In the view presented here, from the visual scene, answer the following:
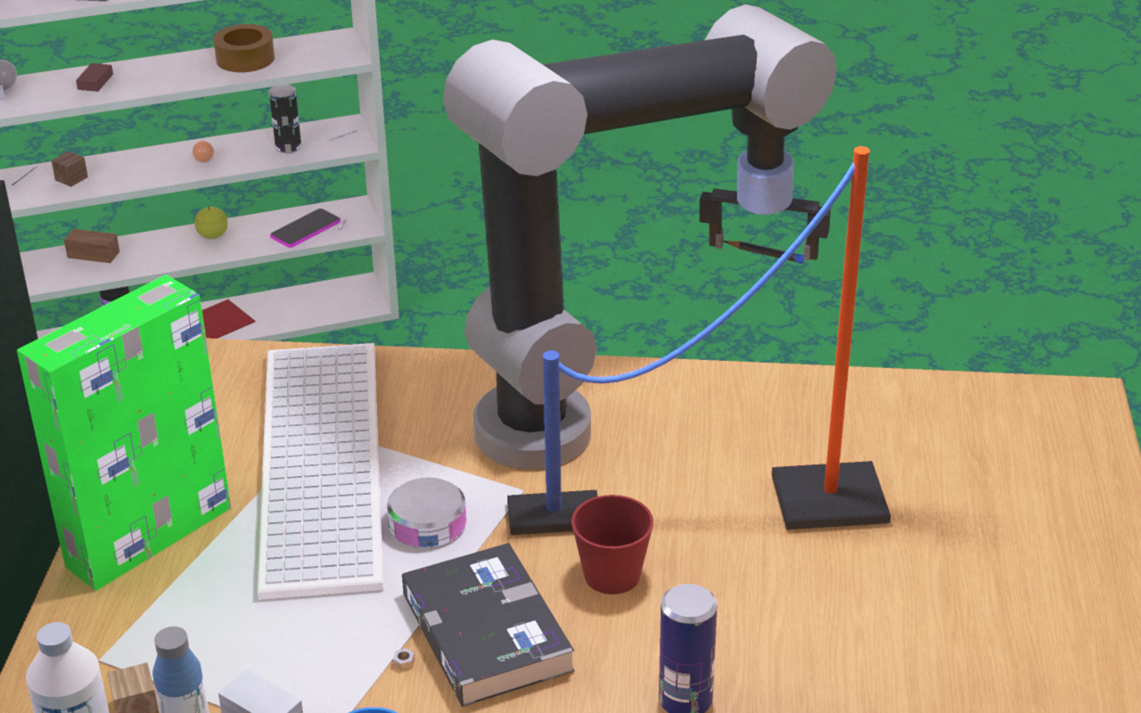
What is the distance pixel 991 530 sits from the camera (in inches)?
80.58

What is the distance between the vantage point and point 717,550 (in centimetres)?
202.5

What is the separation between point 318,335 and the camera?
4.004 metres

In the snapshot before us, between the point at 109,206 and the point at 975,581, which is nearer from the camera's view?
the point at 975,581

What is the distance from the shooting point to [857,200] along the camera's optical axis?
1854 mm

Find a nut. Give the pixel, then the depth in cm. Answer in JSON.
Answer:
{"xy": [404, 655], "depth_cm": 189.4}

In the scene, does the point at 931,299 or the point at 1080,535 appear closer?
the point at 1080,535

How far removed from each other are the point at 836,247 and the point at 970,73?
953 millimetres

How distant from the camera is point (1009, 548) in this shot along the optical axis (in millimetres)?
2023

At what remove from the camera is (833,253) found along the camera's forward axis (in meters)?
4.246

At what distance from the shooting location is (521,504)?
6.766 feet

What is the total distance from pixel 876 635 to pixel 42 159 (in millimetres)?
3241

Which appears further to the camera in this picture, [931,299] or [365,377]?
[931,299]

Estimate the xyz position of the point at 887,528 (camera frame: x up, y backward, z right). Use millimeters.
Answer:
(-186, -2052, 344)

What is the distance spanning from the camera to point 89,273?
12.524 feet

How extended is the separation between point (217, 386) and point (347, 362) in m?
0.158

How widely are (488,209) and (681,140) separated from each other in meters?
2.741

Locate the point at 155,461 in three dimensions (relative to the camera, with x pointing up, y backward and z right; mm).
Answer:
(-109, -1970, -433)

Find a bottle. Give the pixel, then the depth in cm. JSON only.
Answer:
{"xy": [177, 674], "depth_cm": 173.6}
